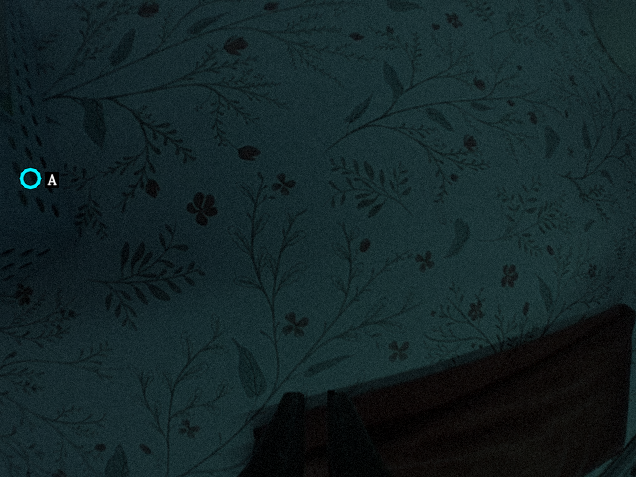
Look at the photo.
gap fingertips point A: 15.6 centimeters
